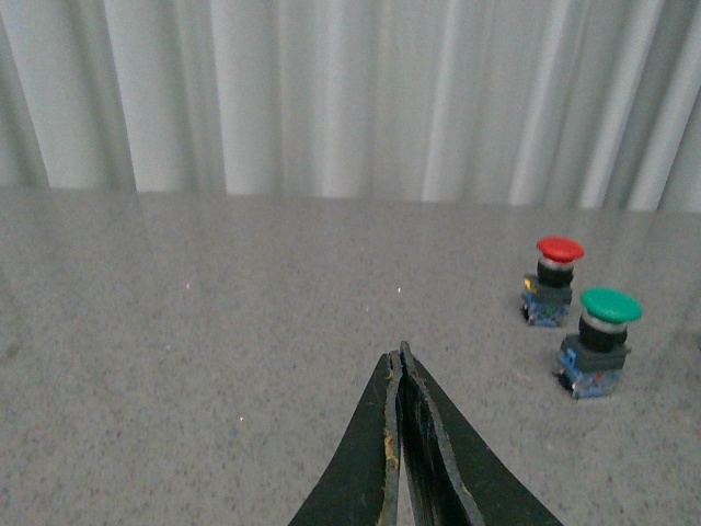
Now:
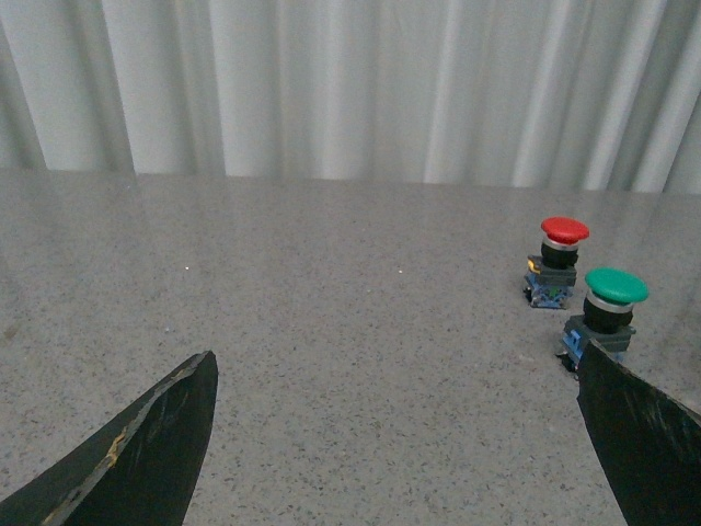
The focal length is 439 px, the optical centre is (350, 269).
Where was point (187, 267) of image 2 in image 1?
[188, 286]
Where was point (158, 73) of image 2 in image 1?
[161, 94]
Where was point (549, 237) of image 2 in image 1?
[545, 256]
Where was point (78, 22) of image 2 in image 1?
[84, 45]
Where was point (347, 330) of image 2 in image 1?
[346, 348]
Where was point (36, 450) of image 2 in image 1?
[37, 470]
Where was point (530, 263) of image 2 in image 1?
[527, 282]
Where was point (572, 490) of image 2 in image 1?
[569, 509]
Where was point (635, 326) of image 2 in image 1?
[631, 344]
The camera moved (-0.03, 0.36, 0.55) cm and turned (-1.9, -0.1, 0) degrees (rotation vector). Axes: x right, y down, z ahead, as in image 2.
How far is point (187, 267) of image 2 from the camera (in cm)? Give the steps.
In image 1: (188, 286)
Lens distortion: small
Corrected for the turn = (188, 286) rotated by (1.9, 0.1, 0) degrees = (189, 271)
Shift in y = 271 - 267 = 4 px, too small to triangulate
Depth by eye ≈ 43.7 cm
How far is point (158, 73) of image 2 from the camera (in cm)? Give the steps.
In image 1: (161, 94)
Lens distortion: small
Corrected for the turn = (161, 94) rotated by (1.9, 0.1, 0) degrees = (159, 77)
Shift in y = 77 - 73 = 4 px, too small to triangulate
Depth by eye ≈ 63.7 cm
